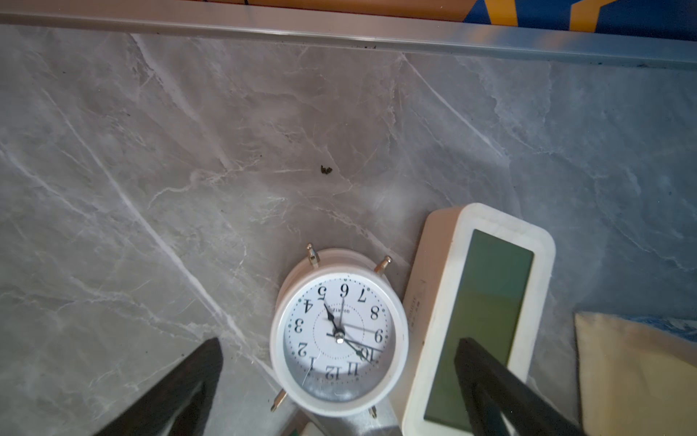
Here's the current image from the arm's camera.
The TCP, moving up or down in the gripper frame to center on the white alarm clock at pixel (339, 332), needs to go 4 centimetres down.
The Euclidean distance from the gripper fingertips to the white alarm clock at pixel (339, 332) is 6 centimetres.
